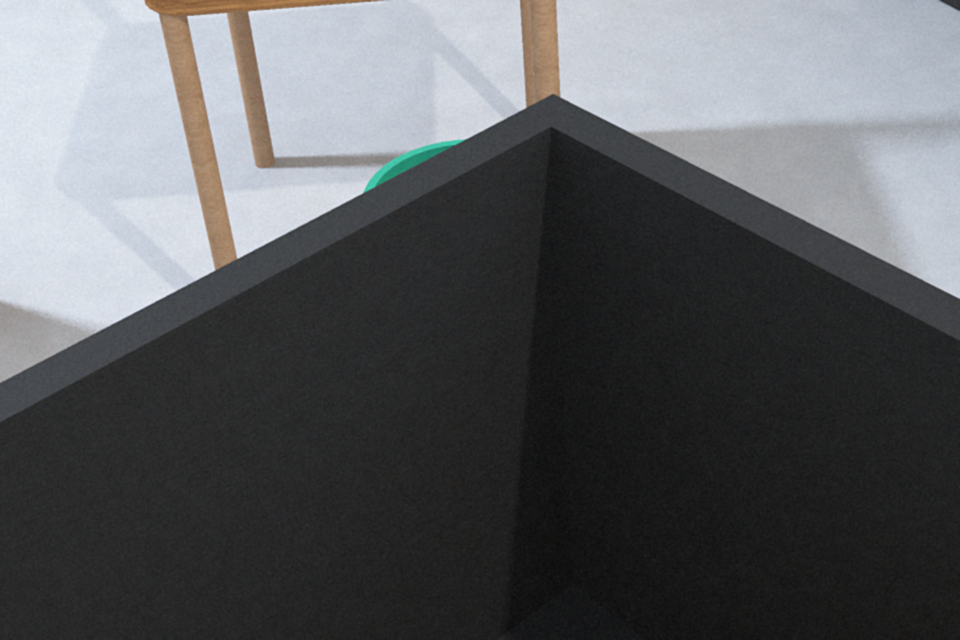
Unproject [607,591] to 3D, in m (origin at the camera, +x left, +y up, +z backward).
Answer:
(-0.039, -0.082, -0.472)

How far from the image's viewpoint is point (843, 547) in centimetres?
37.0

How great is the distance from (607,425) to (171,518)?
0.129 metres

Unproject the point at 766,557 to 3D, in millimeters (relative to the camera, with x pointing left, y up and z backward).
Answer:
(-73, -61, -397)

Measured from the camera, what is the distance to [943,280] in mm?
1851

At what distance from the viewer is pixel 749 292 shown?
353mm

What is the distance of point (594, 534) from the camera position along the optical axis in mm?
462

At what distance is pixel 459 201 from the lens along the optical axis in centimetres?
37.3

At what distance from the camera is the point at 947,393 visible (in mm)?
319

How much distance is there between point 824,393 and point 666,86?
1.939 m

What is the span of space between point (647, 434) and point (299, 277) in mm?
115

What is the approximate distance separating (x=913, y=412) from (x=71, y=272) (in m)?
1.771

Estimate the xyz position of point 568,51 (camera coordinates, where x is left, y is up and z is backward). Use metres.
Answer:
(-0.133, 0.405, -2.346)

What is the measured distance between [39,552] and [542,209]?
0.487 ft

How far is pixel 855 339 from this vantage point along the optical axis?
0.333m

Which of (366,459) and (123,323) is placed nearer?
(123,323)

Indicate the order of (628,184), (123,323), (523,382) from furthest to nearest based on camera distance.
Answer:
(523,382), (628,184), (123,323)

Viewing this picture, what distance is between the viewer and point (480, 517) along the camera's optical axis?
437mm

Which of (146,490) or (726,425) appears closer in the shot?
(146,490)

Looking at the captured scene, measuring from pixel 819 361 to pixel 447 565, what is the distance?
13.8 cm

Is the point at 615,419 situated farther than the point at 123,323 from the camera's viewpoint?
Yes

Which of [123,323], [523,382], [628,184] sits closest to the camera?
[123,323]

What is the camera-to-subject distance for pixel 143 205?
2098mm
